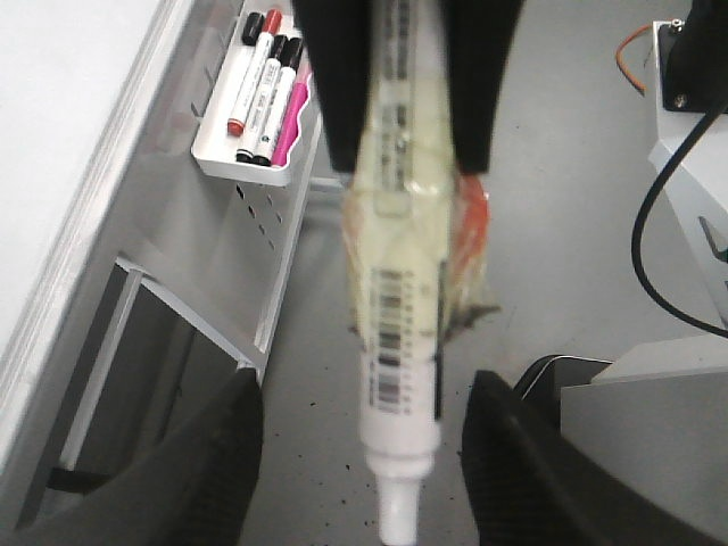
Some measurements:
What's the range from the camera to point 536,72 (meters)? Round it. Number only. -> 1.34
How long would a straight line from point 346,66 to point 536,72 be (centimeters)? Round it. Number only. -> 138
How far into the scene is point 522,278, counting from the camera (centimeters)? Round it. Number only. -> 112
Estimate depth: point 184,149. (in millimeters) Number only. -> 462
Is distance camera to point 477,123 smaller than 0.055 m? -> No
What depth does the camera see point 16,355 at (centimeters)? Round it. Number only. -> 26
